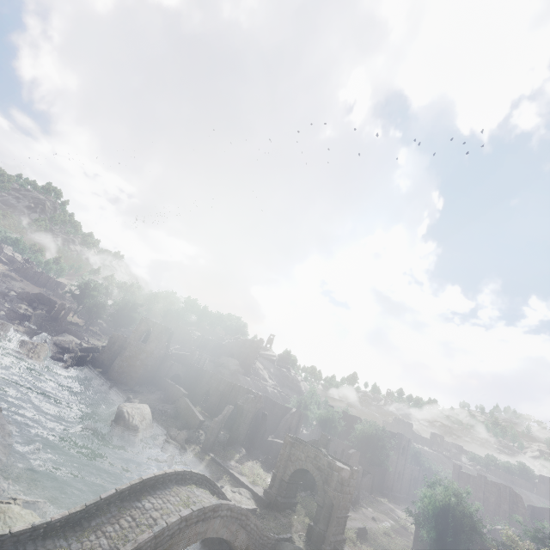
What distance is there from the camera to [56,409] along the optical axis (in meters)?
31.8

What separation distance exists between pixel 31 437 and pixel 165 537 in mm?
17897

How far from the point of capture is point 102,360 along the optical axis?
5062 centimetres

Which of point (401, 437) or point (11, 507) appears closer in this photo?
point (11, 507)

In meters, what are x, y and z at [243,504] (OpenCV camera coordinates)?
(-2.76, 20.22, 24.19)

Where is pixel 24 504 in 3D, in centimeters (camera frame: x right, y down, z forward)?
(-1385, 1266, 1520)

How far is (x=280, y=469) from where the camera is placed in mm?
28531

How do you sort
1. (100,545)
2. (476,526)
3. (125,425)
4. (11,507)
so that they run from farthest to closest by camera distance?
(125,425)
(476,526)
(11,507)
(100,545)

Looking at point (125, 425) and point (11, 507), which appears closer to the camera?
point (11, 507)

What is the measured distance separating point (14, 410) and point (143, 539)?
23.4 metres

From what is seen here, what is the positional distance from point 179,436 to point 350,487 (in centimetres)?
2132

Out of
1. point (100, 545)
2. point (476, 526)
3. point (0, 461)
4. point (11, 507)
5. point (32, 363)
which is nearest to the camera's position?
point (100, 545)

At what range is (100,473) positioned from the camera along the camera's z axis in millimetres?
23859

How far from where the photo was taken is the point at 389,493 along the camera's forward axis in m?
62.2

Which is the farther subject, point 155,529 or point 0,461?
point 0,461

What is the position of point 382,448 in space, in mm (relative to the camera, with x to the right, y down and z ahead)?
(23188, 37230, 59125)

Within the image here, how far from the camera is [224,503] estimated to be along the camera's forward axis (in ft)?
53.2

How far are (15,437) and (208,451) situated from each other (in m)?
19.9

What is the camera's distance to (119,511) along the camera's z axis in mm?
14555

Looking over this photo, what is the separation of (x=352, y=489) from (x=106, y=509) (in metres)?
21.4

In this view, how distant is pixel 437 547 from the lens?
80.0 feet

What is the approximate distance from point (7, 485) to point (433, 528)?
108 feet

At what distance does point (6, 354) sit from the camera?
3875cm
